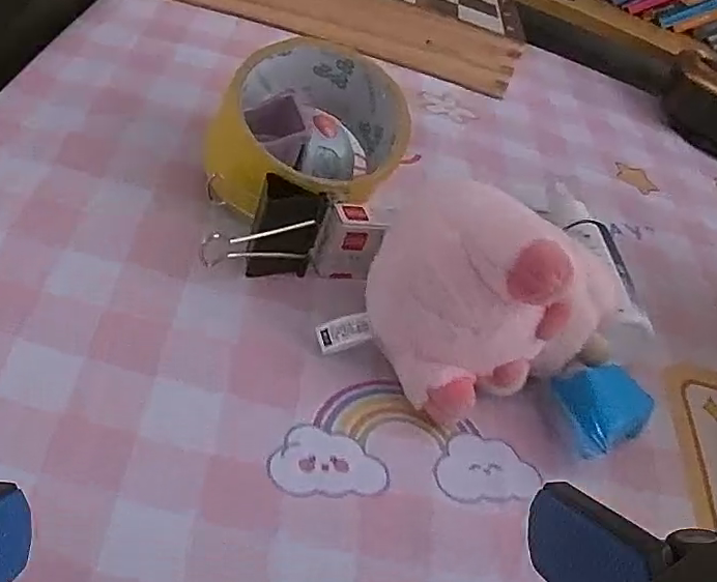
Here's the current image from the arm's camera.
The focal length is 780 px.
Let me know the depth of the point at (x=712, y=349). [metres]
Approximately 0.397 metres.

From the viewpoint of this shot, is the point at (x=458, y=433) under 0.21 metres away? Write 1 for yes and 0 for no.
0

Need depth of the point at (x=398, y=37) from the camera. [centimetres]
Approximately 51.3 centimetres.

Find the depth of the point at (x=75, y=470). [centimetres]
Approximately 23.4 centimetres.

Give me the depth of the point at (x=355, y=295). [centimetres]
Approximately 33.9 centimetres.

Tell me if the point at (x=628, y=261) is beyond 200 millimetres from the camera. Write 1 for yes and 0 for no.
1

